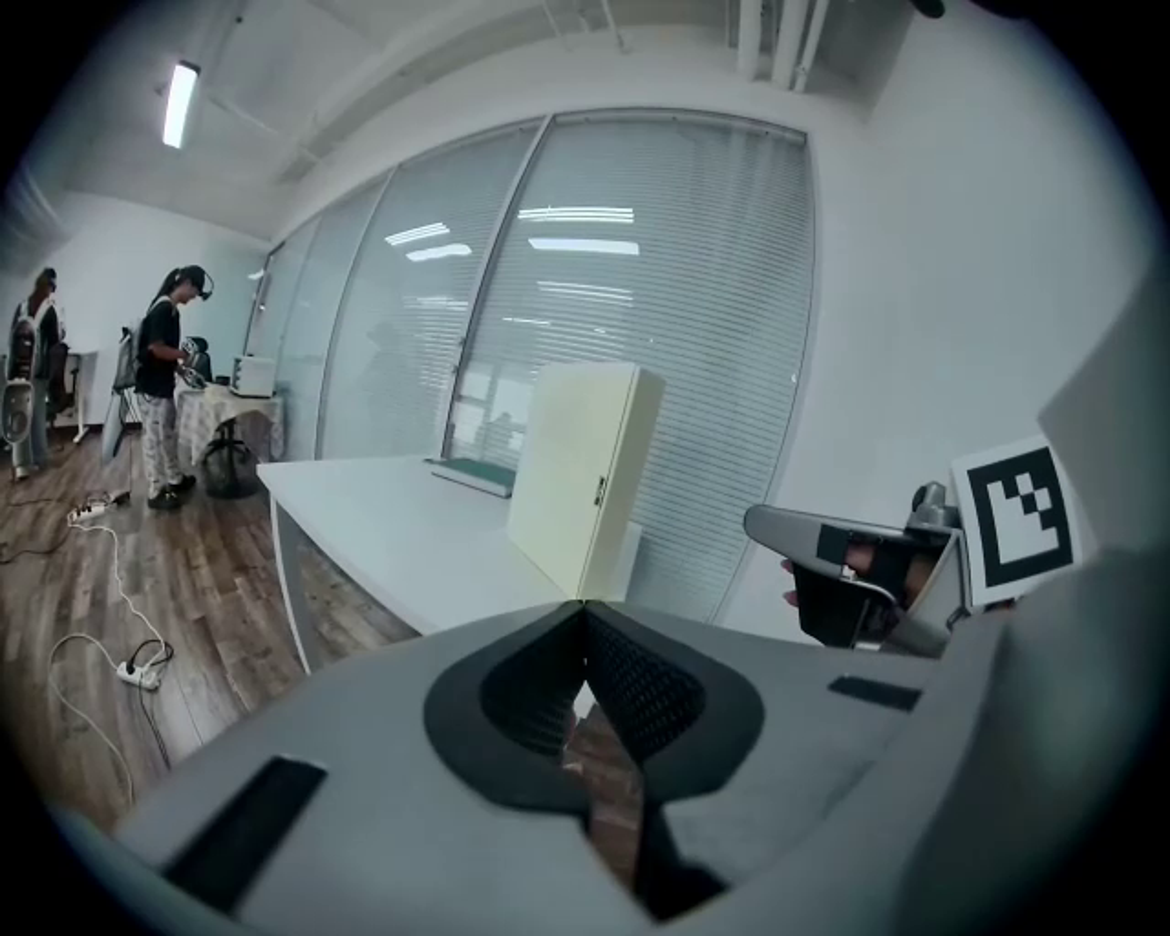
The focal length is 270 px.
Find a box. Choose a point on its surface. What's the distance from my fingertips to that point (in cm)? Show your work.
Where the fingertips would meet: at (605, 592), depth ≈ 11.0 cm
Box: at (576, 481), depth ≈ 36.0 cm
Ahead = object depth - fingertip depth = 36.0 - 11.0 = 25.0 cm
Right of the fingertips ≈ -2.1 cm
Down from the fingertips ≈ -3.3 cm
Total distance = √(ahead² + right² + down²) = √(25.0² + (-2.1)² + (-3.3)²) = 25.3 cm
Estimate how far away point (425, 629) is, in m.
0.25
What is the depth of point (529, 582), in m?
0.37
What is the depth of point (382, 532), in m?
0.37
